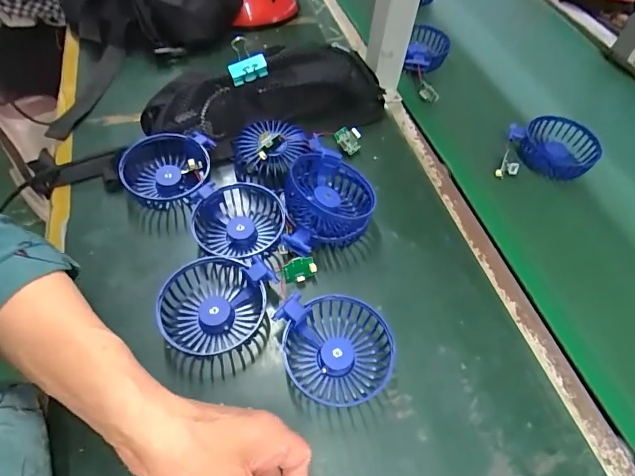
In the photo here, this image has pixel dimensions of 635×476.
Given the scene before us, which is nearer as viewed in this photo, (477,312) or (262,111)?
(477,312)

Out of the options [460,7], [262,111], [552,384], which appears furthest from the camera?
[460,7]

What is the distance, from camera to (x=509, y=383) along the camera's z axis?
1.131 ft

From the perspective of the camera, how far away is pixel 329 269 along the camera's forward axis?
16.04 inches

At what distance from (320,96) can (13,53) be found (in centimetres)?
71.0

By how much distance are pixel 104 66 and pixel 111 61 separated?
1.3 cm

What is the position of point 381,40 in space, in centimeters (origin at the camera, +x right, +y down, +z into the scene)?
(7.9, -24.3, 49.8)

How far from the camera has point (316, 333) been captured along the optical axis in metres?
0.359

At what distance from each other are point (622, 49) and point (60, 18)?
0.970 metres

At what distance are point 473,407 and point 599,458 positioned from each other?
0.323ft

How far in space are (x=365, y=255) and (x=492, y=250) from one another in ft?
0.432

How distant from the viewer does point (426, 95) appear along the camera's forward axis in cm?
54.7

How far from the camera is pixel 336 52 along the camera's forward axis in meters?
0.476

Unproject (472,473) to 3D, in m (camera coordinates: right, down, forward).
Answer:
(0.115, 0.175, 0.302)

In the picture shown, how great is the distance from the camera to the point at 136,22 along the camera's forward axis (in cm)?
55.0

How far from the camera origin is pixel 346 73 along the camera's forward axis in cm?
49.2

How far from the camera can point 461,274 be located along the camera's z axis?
0.408m

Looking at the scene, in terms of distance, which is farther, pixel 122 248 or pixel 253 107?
pixel 253 107

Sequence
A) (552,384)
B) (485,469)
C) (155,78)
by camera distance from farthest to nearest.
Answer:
1. (155,78)
2. (552,384)
3. (485,469)

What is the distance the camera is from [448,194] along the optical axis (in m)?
0.466

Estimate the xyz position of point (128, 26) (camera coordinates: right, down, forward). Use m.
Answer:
(-0.257, -0.288, 0.554)

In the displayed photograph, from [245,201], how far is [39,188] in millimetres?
214

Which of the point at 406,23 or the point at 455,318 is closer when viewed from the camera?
the point at 455,318
